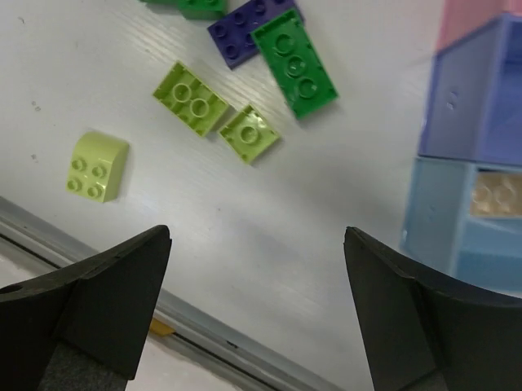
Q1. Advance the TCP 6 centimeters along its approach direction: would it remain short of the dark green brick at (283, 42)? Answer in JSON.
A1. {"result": true}

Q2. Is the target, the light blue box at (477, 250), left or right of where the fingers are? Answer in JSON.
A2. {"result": "right"}

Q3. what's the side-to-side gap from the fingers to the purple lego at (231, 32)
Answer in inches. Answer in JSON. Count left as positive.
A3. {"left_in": 0.8}

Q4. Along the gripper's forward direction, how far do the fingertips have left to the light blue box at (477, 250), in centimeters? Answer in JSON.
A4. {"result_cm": 4.6}

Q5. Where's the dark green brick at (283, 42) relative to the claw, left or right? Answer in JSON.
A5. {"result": "right"}

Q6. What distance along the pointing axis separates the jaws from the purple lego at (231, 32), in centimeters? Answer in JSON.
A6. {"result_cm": 15.0}

